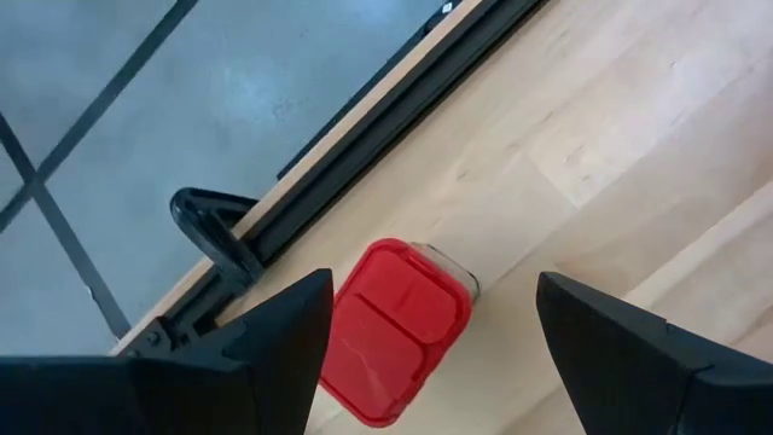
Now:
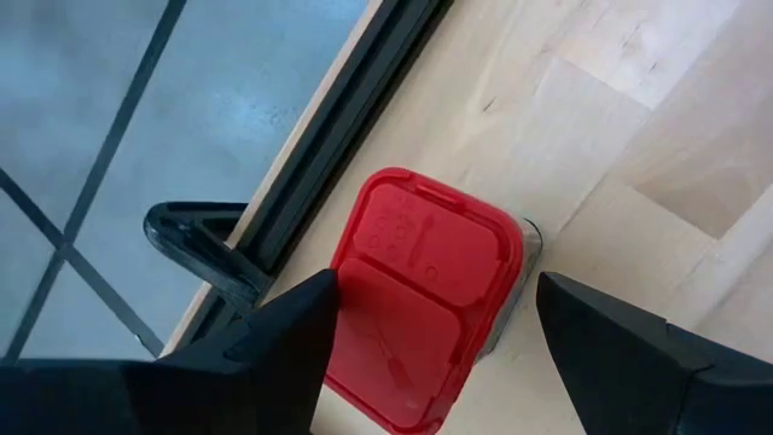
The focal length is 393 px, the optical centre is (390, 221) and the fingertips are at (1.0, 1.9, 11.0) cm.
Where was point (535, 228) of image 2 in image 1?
[475, 281]
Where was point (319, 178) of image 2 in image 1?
[322, 199]
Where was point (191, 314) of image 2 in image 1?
[187, 284]
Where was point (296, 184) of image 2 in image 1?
[303, 198]
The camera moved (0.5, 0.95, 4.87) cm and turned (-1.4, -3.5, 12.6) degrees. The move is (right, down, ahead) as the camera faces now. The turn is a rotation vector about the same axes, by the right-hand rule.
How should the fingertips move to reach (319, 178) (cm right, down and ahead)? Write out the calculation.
Same point in image 1: (322, 199)
Lens distortion: small
With the camera's turn undone = (322, 199) rotated by (1.4, 3.5, -12.6) degrees = (342, 202)
Shift in y = 202 - 178 = 24 px
Pixels from centre = 202 - 221 = -19 px
Depth = (focal length * move down - pixels from centre * move ahead) / shift = (393 * 0.95 - (-19) * 4.87) / 24 = (373.35 - (-92.53)) / 24 = 465.88 / 24 = 19.4 cm
Right of the camera = (x - centre x) * depth / focal length = (319 - 390) * 19.4 / 393 = -3.5 cm
Down from the camera = (y - centre y) * depth / focal length = (178 - 221) * 19.4 / 393 = -2.1 cm
From the fingertips = (right, down, depth) - fingertips = (-3.5, -2.1, 19.4) - (1.0, 1.9, 11.0) = (-4.5, -4.0, 8.4) cm
Is that point where the fingertips would close? no
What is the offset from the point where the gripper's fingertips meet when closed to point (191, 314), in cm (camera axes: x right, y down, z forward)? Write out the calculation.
Same point in image 1: (187, 284)
Lens distortion: small
With the camera's turn undone = (187, 284) rotated by (1.4, 3.5, -12.6) degrees = (234, 311)
Shift in x = 234 - 191 = 43 px
Pixels from centre = 234 - 390 = -156 px
Depth = (focal length * move right - pixels from centre * move ahead) / shift = (393 * 0.5 - (-156) * 4.87) / 43 = (196.5 - (-759.72)) / 43 = 956.22 / 43 = 22.2 cm
Right of the camera = (x - centre x) * depth / focal length = (191 - 390) * 22.2 / 393 = -11.2 cm
Down from the camera = (y - centre y) * depth / focal length = (314 - 221) * 22.2 / 393 = 5.3 cm
From the fingertips = (right, down, depth) - fingertips = (-11.2, 5.3, 22.2) - (1.0, 1.9, 11.0) = (-12.2, 3.4, 11.2) cm
Is that point where the fingertips would close? no
